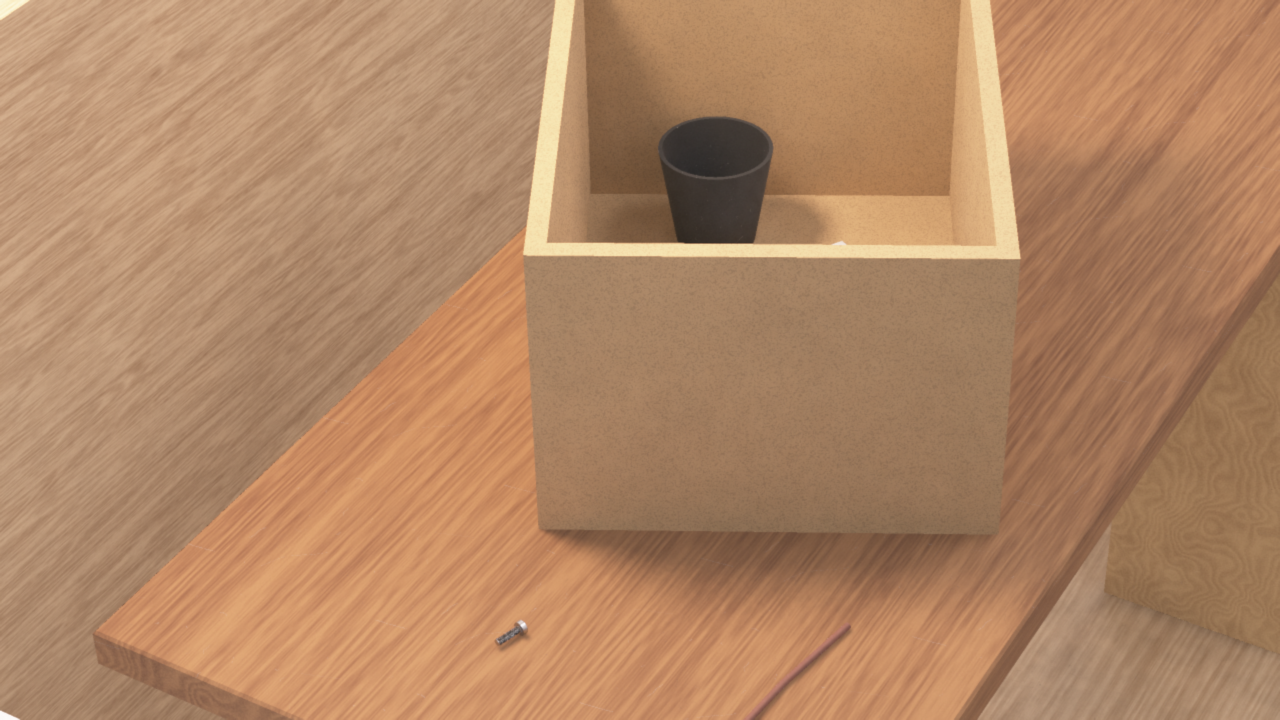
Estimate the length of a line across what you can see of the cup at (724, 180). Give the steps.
True size ≈ 7.4 cm
Endpoints: (664, 180), (766, 180)
Size in the image = 766 − 664 = 102 px
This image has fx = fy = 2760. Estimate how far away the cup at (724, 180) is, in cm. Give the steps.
Distance = focal length × true size ÷ size in the image = 2760 × 7.4 ÷ 102 = 200.2 cm
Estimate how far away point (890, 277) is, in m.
1.67
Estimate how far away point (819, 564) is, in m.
1.77
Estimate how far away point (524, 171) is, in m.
2.50
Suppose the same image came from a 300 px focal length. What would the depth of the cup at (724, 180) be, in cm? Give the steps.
Distance = focal length × true size ÷ size in the image = 300 × 7.4 ÷ 102 = 21.8 cm
